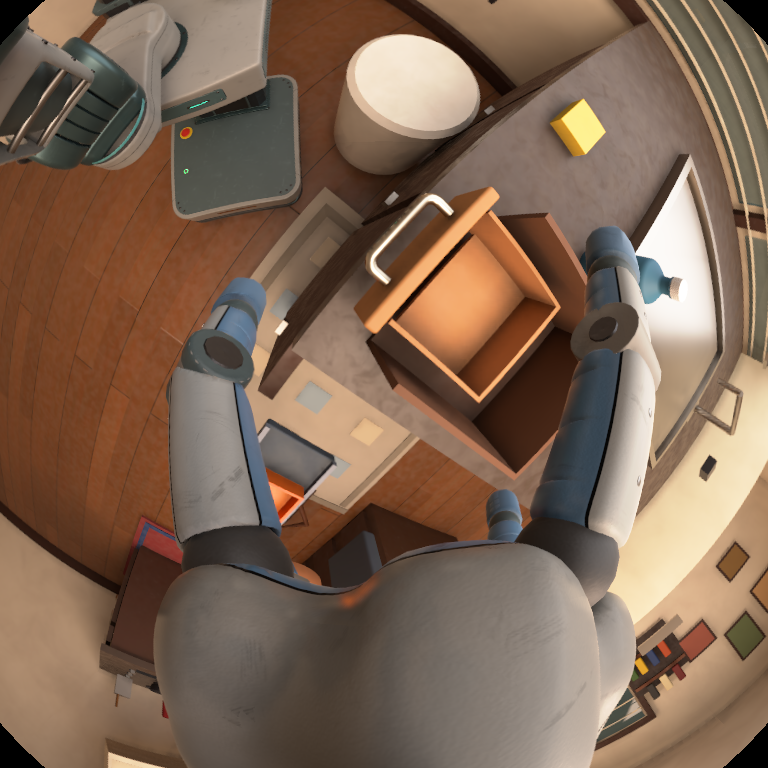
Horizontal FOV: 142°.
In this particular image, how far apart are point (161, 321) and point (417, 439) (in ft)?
4.635

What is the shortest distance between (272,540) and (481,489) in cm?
218.2

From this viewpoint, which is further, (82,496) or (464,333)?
(82,496)

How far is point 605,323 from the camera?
63 mm

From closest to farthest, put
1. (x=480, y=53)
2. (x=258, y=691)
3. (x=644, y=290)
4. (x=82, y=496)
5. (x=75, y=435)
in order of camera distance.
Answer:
(x=258, y=691), (x=644, y=290), (x=480, y=53), (x=75, y=435), (x=82, y=496)

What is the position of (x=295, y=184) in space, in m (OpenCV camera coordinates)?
(-0.287, -0.648, 0.830)

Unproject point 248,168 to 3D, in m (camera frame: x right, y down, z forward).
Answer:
(-0.441, -0.702, 0.767)

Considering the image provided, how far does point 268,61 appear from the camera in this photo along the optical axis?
726 mm

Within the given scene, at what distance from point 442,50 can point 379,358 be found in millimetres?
980

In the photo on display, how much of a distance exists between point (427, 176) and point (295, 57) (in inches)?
42.26

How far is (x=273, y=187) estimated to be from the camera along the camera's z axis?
0.817 m

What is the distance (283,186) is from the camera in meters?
0.824

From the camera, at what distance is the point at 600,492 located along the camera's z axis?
4.2cm

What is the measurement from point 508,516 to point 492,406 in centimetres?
32.9

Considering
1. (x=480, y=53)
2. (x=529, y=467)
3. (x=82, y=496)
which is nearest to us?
(x=529, y=467)

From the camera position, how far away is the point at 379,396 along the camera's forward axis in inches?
17.34

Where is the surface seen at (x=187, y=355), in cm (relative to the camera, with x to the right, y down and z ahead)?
(-5.0, -0.7, 6.7)

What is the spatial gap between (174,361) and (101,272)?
0.589 metres

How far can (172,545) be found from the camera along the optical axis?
1.623 m

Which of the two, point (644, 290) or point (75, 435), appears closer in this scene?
point (644, 290)

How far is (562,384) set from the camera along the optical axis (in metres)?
0.378

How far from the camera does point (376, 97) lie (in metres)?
0.565

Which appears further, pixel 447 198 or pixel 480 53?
pixel 480 53
